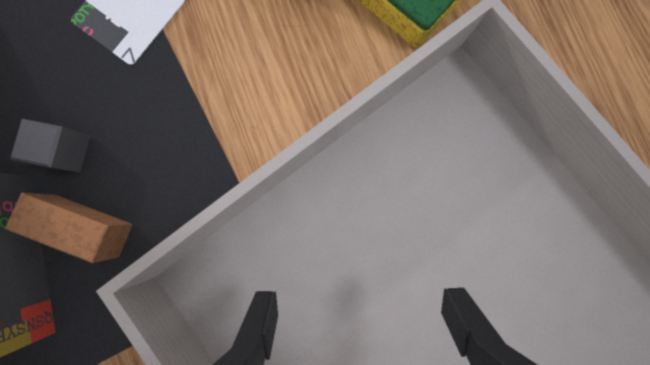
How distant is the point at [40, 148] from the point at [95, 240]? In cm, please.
6
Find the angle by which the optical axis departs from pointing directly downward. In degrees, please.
5
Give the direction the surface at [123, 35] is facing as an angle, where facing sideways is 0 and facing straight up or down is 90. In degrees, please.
90
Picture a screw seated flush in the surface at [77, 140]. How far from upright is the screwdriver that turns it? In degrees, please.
90
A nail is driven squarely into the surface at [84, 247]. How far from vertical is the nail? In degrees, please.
0
